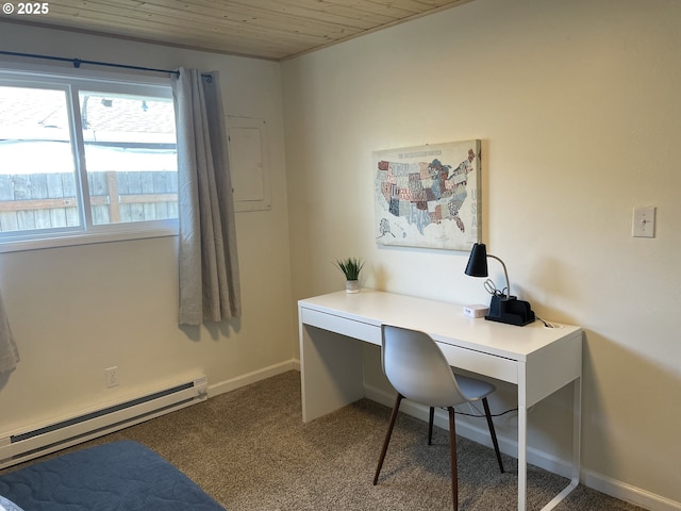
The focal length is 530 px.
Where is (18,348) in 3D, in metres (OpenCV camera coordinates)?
(-1.69, 0.49, 2.76)

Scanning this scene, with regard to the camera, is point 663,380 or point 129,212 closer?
point 663,380

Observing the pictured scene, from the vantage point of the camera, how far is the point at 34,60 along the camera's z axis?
2695mm

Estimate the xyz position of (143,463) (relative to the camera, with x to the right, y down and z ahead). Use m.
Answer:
(-0.71, 0.74, 1.88)

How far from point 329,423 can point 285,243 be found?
54.0 inches

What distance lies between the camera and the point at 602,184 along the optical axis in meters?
2.18

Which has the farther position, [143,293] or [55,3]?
[143,293]

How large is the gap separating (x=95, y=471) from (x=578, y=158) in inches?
88.2

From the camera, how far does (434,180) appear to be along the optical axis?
2.75 meters

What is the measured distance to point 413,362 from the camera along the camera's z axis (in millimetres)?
2213

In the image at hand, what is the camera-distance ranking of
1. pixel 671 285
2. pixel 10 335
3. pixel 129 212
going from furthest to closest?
pixel 129 212 > pixel 10 335 > pixel 671 285

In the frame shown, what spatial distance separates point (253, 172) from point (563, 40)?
2099 millimetres

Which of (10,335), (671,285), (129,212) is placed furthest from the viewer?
(129,212)

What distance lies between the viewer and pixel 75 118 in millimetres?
2895

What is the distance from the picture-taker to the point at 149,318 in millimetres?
3230

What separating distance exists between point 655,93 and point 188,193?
242 centimetres

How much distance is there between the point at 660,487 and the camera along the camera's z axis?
7.13ft

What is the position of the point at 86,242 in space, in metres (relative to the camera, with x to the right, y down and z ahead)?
(-1.42, -0.07, 2.93)

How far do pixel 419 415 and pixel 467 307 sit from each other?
0.88 metres

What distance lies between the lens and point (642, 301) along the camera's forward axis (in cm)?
212

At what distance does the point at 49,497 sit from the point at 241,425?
1476mm

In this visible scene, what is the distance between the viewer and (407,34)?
9.32 feet

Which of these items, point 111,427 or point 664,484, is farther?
point 111,427
